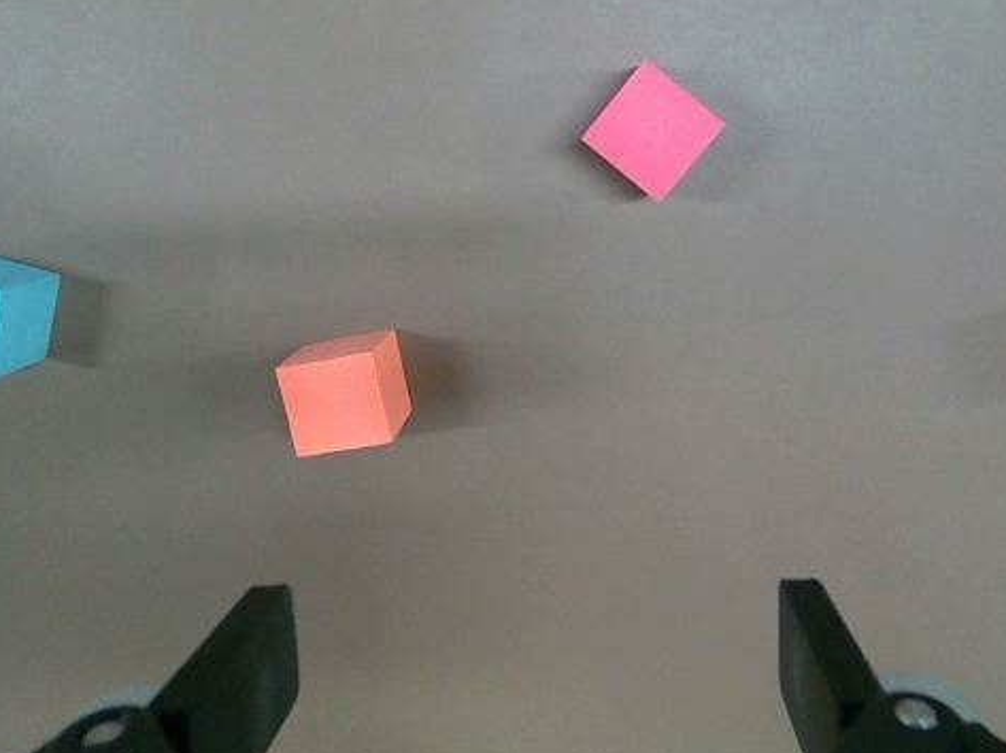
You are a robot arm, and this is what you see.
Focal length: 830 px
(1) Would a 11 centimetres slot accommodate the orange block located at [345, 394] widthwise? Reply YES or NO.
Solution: YES
